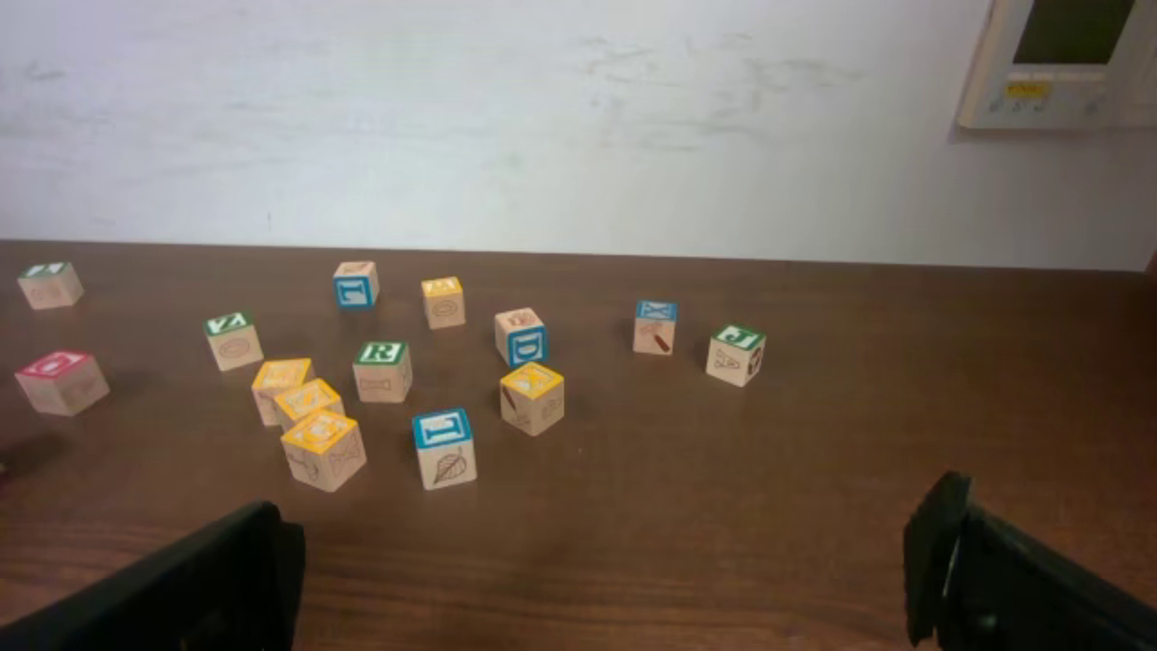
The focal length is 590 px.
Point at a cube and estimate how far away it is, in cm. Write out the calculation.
Pixel: (62, 378)
Edges: (47, 354), (80, 411)
Size in the image = √((80 − 47)² + (411 − 354)²) = 66 px
Real size ≈ 4.4 cm
Distance = focal length × real size ÷ size in the image = 590 × 4.4 ÷ 66 = 39.3 cm
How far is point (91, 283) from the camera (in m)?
0.56
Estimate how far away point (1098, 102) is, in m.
0.51
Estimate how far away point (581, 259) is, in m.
0.61
